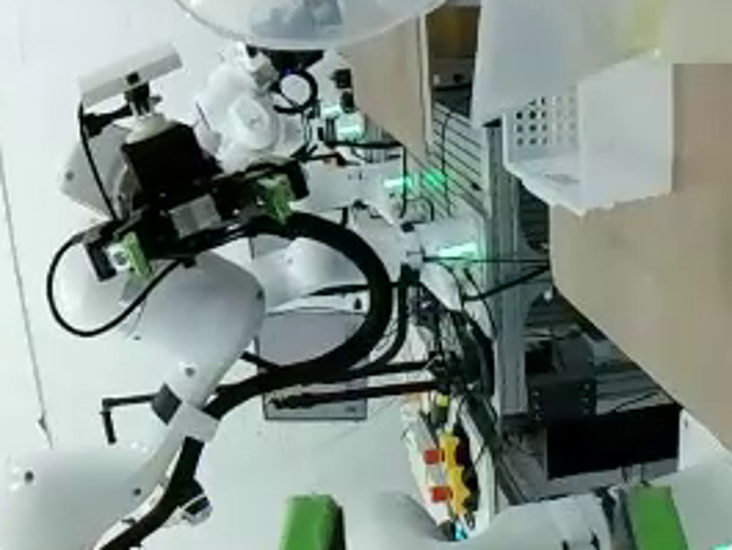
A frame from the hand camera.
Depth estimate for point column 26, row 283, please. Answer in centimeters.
About 458.7 centimeters
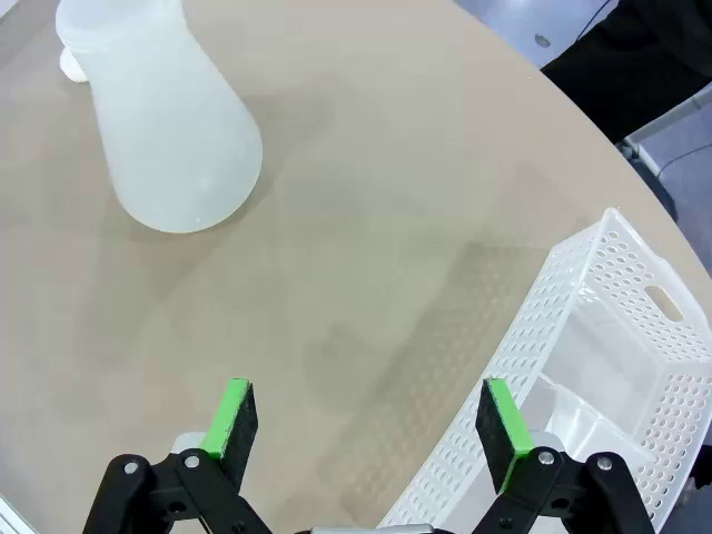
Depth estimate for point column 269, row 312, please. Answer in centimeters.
About 25.5 centimeters
